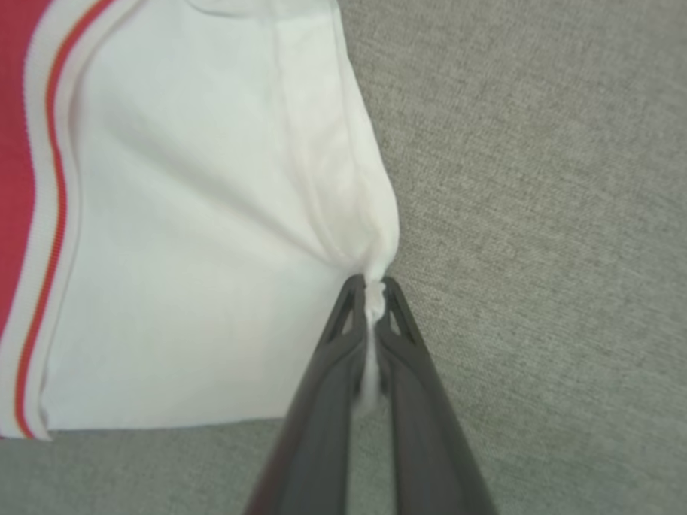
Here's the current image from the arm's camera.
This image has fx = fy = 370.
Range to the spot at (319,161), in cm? 11.0 cm
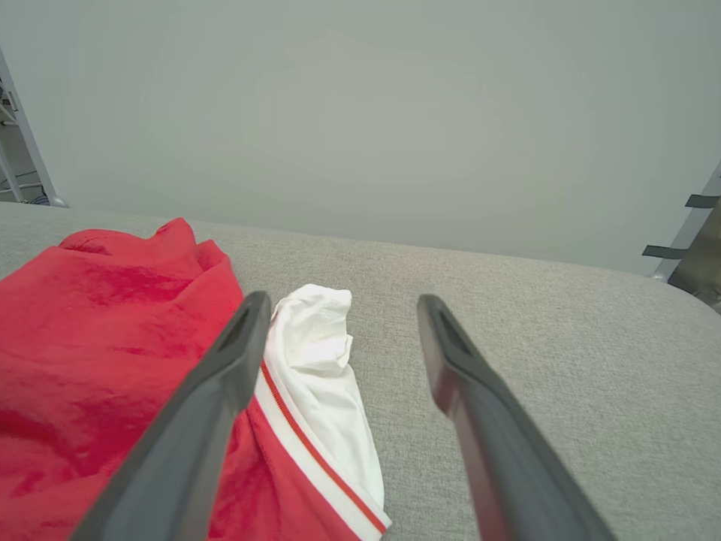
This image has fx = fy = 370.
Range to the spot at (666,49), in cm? 48.0 cm
